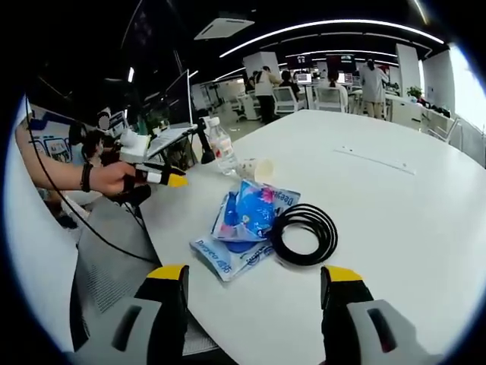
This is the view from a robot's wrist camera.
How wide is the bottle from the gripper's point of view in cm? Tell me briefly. About 5.6cm across.
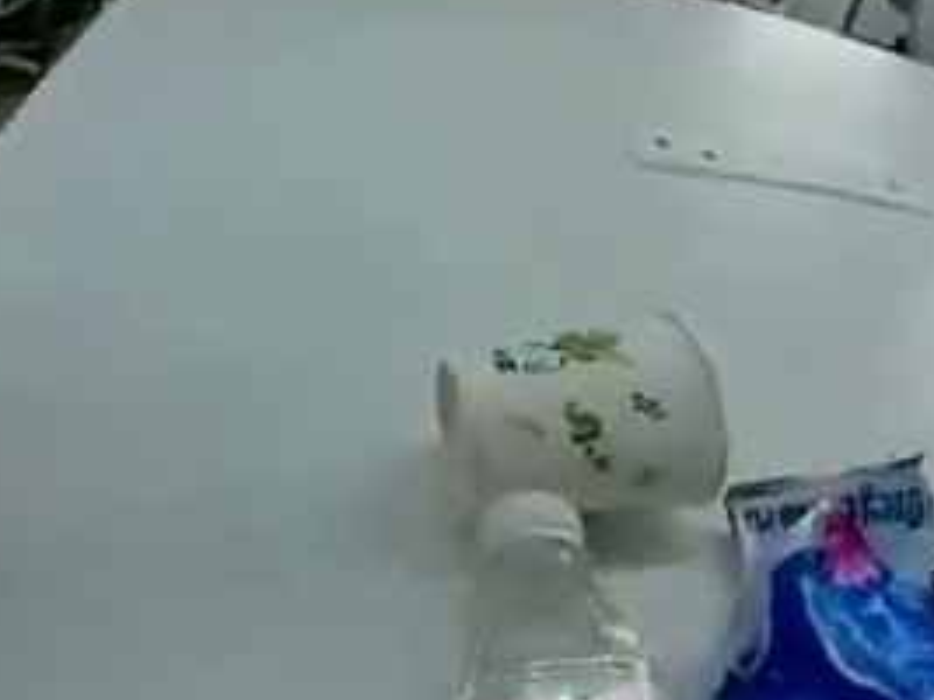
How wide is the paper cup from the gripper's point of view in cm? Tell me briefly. About 5.8cm across.
